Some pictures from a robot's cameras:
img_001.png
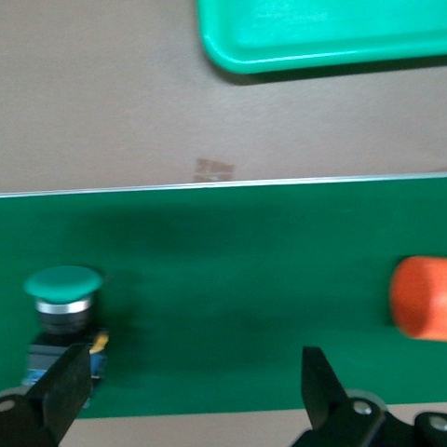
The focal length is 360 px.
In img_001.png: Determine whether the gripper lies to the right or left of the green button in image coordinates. right
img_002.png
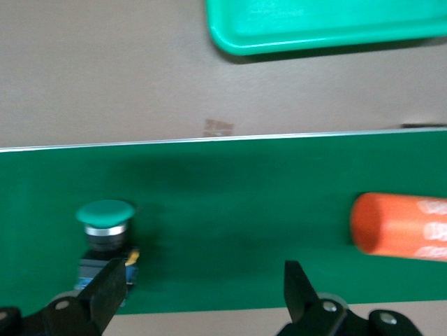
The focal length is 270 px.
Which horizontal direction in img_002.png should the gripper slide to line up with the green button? left
